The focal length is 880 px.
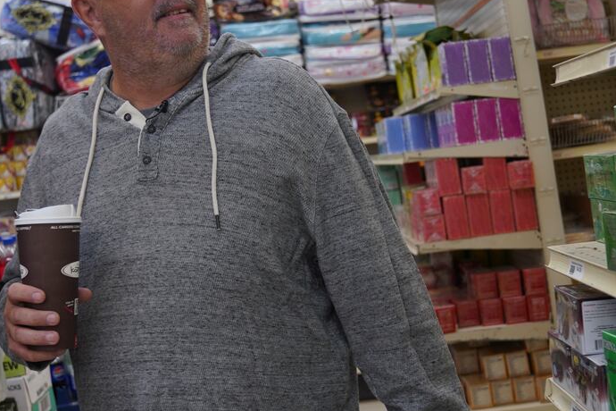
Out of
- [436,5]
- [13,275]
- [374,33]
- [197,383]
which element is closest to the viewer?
[197,383]

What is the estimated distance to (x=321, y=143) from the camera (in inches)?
69.5

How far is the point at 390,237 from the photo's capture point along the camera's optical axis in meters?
1.85

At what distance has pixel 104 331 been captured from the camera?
1730 mm

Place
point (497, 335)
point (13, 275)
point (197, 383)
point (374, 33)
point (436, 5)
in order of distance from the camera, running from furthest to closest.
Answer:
point (374, 33)
point (436, 5)
point (497, 335)
point (13, 275)
point (197, 383)

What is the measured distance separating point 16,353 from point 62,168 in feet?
1.38

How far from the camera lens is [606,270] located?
1.85m

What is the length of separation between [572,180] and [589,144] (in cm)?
28

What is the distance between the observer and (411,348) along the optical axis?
1.73m

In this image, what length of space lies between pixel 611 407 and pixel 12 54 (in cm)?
467

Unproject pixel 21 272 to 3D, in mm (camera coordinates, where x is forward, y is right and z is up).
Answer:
(1502, -495, -116)

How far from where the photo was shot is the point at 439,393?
5.65ft

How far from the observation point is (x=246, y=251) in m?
1.69

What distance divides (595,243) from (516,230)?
42.9 inches

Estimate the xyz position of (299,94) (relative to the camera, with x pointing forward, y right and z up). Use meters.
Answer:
(1.80, -0.02, 0.23)

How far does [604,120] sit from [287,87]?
236 centimetres

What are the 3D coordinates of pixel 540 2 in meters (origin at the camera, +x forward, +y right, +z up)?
(3.40, 0.88, 0.78)

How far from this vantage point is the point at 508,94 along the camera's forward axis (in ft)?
10.5

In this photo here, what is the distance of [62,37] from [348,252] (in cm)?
457

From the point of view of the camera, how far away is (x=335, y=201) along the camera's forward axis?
1.75 meters

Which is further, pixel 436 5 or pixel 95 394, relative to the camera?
pixel 436 5
